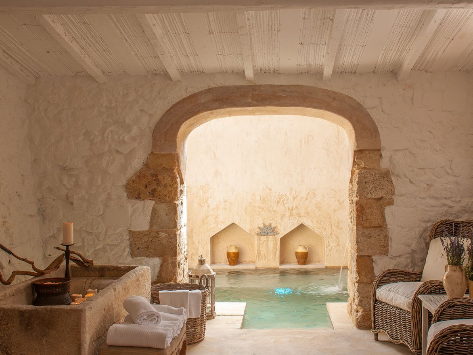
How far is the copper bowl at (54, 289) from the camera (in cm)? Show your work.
Opposite edges: (33, 290), (69, 290)
Physical span ~ 21.3 cm
Apparent span = 69 - 33 = 36 px
Focal length ~ 510 px
Distance = focal length * physical span / apparent span = 510 * 21.3 / 36 = 301.8 cm
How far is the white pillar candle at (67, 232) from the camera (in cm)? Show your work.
Opposite edges: (68, 222), (67, 245)
Physical span ~ 14.8 cm
Apparent span = sqrt((68 - 67)**2 + (245 - 222)**2) = 23 px
Distance = focal length * physical span / apparent span = 510 * 14.8 / 23 = 328.2 cm
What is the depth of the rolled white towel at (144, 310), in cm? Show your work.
Opposite edges: (128, 296), (156, 324)
Physical span ~ 21.6 cm
Apparent span = sqrt((156 - 128)**2 + (324 - 296)**2) = 40 px
Distance = focal length * physical span / apparent span = 510 * 21.6 / 40 = 275.4 cm
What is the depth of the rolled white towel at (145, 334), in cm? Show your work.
Opposite edges: (107, 333), (174, 336)
Physical span ~ 35.1 cm
Apparent span = sqrt((174 - 107)**2 + (336 - 333)**2) = 67 px
Distance = focal length * physical span / apparent span = 510 * 35.1 / 67 = 267.2 cm
